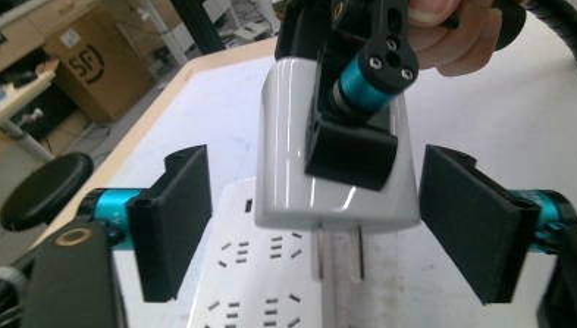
**Question:** What depth would a depth sensor at the camera report for the white power strip at (260, 289)? I need it in mm. Answer in a sentence.
**Answer:** The range from the camera to the white power strip at (260, 289) is 196 mm.

**Question:** Going by depth from the camera, is the surface at (66, 175) the nearer one relative to the charger at (291, 169)?
**Answer:** No

**Question:** If you stretched a string from the white power strip at (260, 289) straight to the surface at (57, 55), how long would it be? I need it in mm. Answer in a sentence.
**Answer:** As the crow flies, the white power strip at (260, 289) to the surface at (57, 55) is 2415 mm.

**Question:** The surface at (223, 214) — depth? I need it in mm. Answer in a sentence.
**Answer:** The surface at (223, 214) has a depth from the camera of 252 mm.

**Question:** Of the surface at (131, 91) and the surface at (332, 278), which is a longer way from the camera? Answer in a sentence.
**Answer:** Out of the surface at (131, 91) and the surface at (332, 278), the one further from the camera is the surface at (131, 91).

**Question:** What's the length of the vector from the charger at (291, 169) to the surface at (223, 214)? I need it in mm. Answer in a sentence.
**Answer:** In the real scene, the charger at (291, 169) and the surface at (223, 214) are separated by 161 mm, point to point.

**Question:** Depth reading at the surface at (69, 34)? I need it in mm. Answer in a sentence.
**Answer:** From where the picture was taken, the surface at (69, 34) is about 2046 mm away.

**Question:** By what amount is the surface at (57, 55) deeper than the surface at (426, 24)? I need it in mm. Answer in a sentence.
**Answer:** The range offset of the surface at (57, 55) beyond the surface at (426, 24) is 1857 mm.

